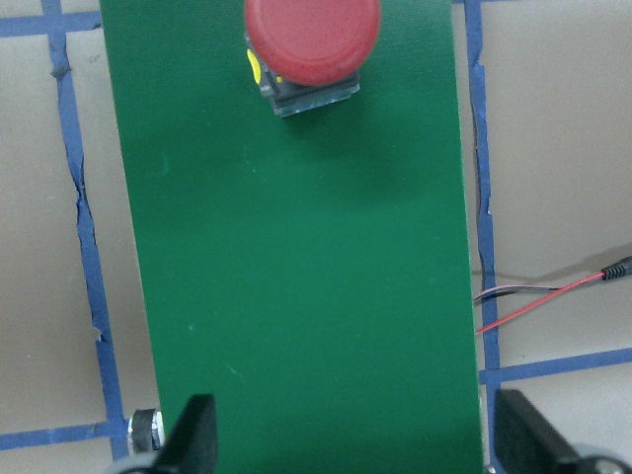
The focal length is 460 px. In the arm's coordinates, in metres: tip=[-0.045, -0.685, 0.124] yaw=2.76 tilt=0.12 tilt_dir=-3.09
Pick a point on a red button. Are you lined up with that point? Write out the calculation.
Red button: pixel (311, 39)
Spot straight below the gripper: (331, 354)
Error right in the picture ≈ -0.013 m
Error up in the picture ≈ 0.120 m
Picture right, in the arm's axes = (cos(yaw), sin(yaw)) = (cos(2.76), sin(2.76)) = (-0.928, 0.372)
Picture up, in the arm's axes = (-sin(yaw), cos(yaw)) = (-0.372, -0.928)
Move = error right × picture right + error up × picture up = -0.013 × (-0.928, 0.372) + 0.120 × (-0.372, -0.928) = (-0.033, -0.116) m
Goal = tip + move = (-0.045, -0.685) + (-0.033, -0.116) = (-0.078, -0.801) m
Distance to move = √((-0.033)² + (-0.116)²) = 0.121 m
Lined up (within 0.02 m)? 0.121 ≥ 0.02, so no
